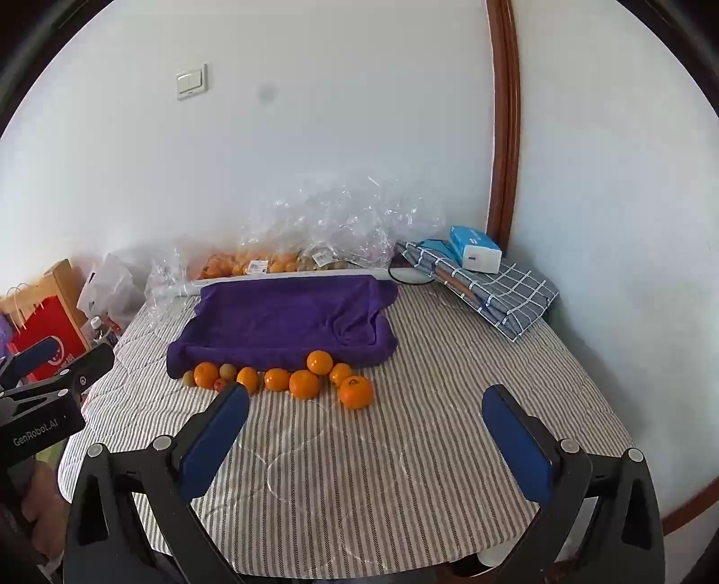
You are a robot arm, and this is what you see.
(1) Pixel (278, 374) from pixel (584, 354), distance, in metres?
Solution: 0.588 metres
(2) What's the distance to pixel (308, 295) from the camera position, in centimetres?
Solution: 53.2 centimetres
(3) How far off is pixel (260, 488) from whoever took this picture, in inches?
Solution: 9.4 inches
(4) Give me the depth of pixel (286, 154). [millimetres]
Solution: 570 millimetres
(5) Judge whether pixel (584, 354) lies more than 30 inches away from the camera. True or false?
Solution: false
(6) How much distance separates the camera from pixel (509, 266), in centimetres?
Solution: 59.0 centimetres
